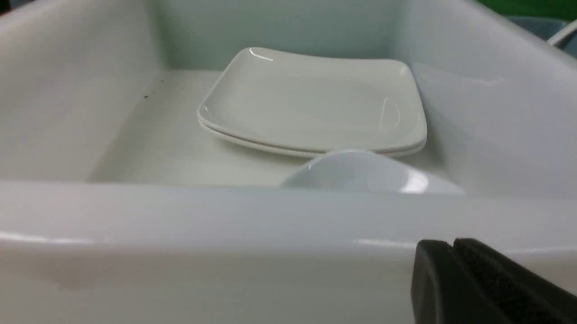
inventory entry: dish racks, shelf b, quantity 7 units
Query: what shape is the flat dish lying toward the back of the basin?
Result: rectangular with rounded corners
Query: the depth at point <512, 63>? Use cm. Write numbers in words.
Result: thirty-one centimetres
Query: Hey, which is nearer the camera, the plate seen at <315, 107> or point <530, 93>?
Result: point <530, 93>
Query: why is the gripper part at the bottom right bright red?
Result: it isn't red, the gripper part at the bottom right is black.
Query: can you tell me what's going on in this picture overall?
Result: it's a view into a white, glossy basin or tub. a flat white dish rests inside, with a smooth, rounded pale item in front of it that's partly hidden by the near rim. part of a gripper pokes in at the bottom right corner.
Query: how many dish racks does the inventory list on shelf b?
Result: the inventory lists 7 units of dish racks on shelf b.
